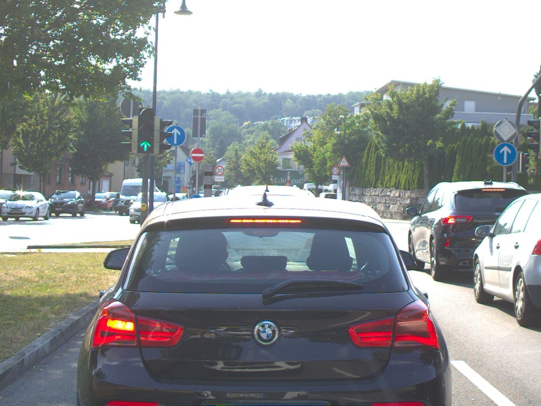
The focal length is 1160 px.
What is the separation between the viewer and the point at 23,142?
7815 centimetres

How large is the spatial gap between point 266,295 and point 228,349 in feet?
1.24

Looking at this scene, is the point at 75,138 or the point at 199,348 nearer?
the point at 199,348

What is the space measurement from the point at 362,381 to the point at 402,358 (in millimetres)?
201

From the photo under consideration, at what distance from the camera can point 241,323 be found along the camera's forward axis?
16.0 ft

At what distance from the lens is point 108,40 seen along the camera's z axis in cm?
1604

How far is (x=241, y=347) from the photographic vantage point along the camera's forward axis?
490 cm

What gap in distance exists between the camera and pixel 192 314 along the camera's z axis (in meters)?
4.98

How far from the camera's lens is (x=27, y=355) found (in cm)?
944

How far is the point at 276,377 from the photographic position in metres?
4.84

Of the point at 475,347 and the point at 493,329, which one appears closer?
the point at 475,347

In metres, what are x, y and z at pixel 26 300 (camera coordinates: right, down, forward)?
(-2.93, 1.16, 13.88)

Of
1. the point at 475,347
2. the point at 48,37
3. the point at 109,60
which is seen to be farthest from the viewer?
the point at 109,60

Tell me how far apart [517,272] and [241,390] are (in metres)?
8.96

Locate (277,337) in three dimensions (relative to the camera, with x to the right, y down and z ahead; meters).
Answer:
(0.03, 0.54, 4.69)

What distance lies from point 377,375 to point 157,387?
0.95 m

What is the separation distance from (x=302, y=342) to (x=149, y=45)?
12.5m

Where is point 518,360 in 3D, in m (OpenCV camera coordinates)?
(2.20, 1.39, 10.30)

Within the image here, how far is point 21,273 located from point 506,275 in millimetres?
8125

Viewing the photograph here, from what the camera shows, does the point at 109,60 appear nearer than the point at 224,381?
No

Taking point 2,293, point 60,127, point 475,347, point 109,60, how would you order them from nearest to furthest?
1. point 475,347
2. point 2,293
3. point 109,60
4. point 60,127

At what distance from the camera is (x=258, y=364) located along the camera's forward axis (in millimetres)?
4886

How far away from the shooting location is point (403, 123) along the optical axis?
6123 centimetres
